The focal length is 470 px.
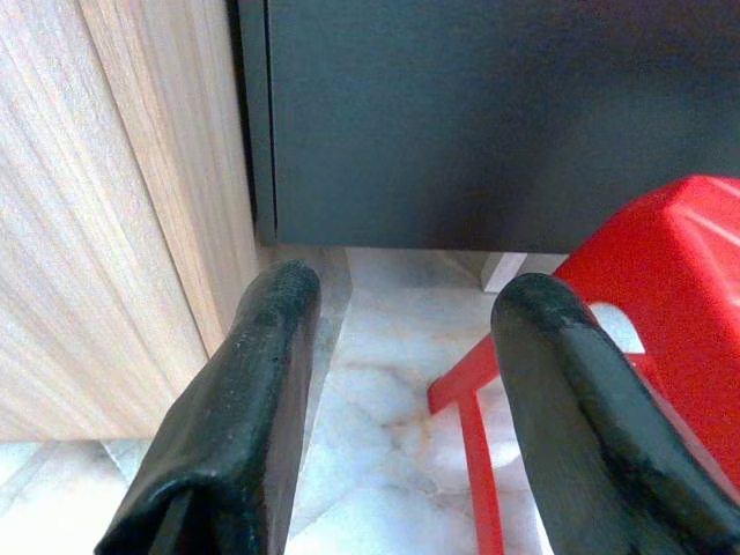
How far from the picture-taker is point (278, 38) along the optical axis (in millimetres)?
327

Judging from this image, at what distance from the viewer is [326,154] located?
41.0cm

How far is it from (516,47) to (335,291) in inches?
20.10

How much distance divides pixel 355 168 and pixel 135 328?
227 mm

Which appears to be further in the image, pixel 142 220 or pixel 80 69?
pixel 142 220

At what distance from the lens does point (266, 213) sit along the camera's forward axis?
18.06 inches

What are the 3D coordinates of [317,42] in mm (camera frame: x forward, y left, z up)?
(331, 39, 165)

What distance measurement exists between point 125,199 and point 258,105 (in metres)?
0.186

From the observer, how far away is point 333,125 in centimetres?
38.7

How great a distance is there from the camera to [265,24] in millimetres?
316

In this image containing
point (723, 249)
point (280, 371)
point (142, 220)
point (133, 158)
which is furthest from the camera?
point (723, 249)

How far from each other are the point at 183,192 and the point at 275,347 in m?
0.184

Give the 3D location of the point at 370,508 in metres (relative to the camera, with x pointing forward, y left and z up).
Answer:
(0.583, 0.003, -0.289)

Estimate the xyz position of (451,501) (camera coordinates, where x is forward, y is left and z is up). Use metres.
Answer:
(0.601, -0.101, -0.289)

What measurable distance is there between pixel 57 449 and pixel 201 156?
51.2 cm

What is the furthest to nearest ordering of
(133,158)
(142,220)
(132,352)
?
(132,352) → (142,220) → (133,158)

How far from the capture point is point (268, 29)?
1.053 ft

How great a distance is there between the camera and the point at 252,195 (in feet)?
1.503

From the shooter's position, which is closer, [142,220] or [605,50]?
[142,220]

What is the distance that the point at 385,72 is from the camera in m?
0.352

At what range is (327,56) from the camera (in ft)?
1.112

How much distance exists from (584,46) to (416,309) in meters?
0.501

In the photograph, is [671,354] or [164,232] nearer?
[164,232]
